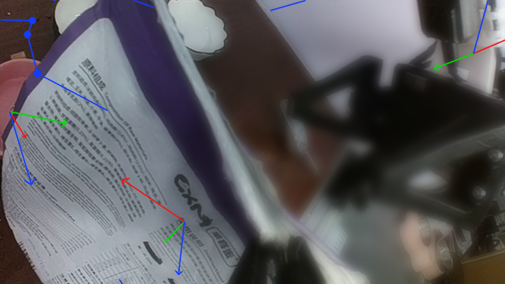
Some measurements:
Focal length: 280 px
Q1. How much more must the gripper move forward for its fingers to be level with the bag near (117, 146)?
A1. 2.3in

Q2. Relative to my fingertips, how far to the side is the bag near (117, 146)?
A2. 3.7in to the left

